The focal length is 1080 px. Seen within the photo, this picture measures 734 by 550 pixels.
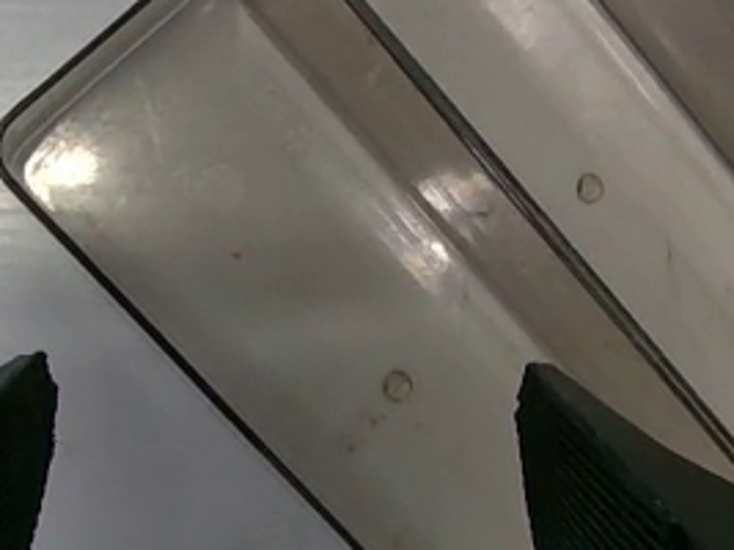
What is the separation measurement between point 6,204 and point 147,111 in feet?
0.14

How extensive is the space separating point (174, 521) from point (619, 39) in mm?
181

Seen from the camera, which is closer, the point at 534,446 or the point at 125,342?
the point at 534,446

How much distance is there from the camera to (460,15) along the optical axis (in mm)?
294

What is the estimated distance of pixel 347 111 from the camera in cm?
28.2

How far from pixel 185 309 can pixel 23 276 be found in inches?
1.62

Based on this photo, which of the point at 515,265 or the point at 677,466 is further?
the point at 515,265

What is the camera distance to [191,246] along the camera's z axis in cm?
27.5

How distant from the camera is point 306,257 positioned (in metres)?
0.28

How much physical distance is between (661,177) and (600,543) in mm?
222

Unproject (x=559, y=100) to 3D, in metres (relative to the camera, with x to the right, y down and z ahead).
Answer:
(0.054, -0.049, 0.303)

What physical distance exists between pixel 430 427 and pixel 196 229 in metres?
0.08

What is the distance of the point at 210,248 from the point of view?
0.906 ft

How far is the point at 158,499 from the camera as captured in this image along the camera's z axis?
275 mm

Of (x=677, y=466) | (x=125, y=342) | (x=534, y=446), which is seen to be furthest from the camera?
(x=125, y=342)

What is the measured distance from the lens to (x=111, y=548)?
27.2cm

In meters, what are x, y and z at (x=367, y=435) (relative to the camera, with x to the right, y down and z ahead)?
(0.000, 0.043, 0.289)

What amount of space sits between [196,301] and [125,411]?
33mm

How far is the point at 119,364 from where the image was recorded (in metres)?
0.27

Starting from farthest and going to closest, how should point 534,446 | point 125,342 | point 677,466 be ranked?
point 125,342
point 534,446
point 677,466

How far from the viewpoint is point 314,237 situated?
0.28 metres

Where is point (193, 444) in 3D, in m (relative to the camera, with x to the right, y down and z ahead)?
(-0.045, 0.044, 0.278)
